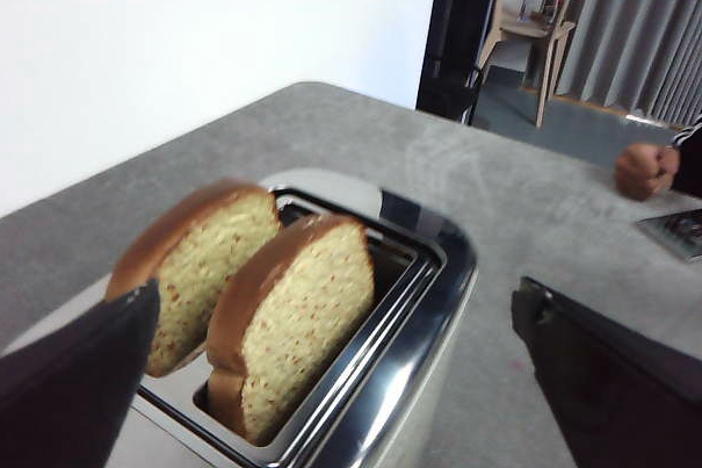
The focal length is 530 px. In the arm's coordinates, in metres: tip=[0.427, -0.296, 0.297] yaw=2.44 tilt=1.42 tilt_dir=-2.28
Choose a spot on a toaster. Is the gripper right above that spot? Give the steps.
Toaster: pixel (424, 260)
Spot straight below the gripper: below the picture
Error right in the picture ~ 0.053 m
Error up in the picture ~ 0.135 m
Picture right, in the arm's axes = (cos(yaw), sin(yaw)) = (cos(2.44), sin(2.44)) = (-0.764, 0.645)
Picture up, in the arm's axes = (-sin(yaw), cos(yaw)) = (-0.645, -0.764)
Move = error right * picture right + error up * picture up = 0.053 * (-0.764, 0.645) + 0.135 * (-0.645, -0.764) = (-0.128, -0.069) m
Goal = tip + move = (0.427, -0.296) + (-0.128, -0.069) = (0.299, -0.365) m
Distance to move = sqrt((-0.128)**2 + (-0.069)**2) = 0.145 m
Lined up (within 0.02 m)? 0.145 >= 0.02, so no
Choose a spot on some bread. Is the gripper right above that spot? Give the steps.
Bread: pixel (302, 318)
Spot straight below the gripper: below the picture
Error right in the picture ~ -0.012 m
Error up in the picture ~ 0.072 m
Picture right, in the arm's axes = (cos(yaw), sin(yaw)) = (cos(2.44), sin(2.44)) = (-0.764, 0.645)
Picture up, in the arm's axes = (-sin(yaw), cos(yaw)) = (-0.645, -0.764)
Move = error right * picture right + error up * picture up = -0.012 * (-0.764, 0.645) + 0.072 * (-0.645, -0.764) = (-0.037, -0.063) m
Goal = tip + move = (0.427, -0.296) + (-0.037, -0.063) = (0.390, -0.359) m
Distance to move = sqrt((-0.037)**2 + (-0.063)**2) = 0.073 m
Lined up (within 0.02 m)? 0.073 >= 0.02, so no
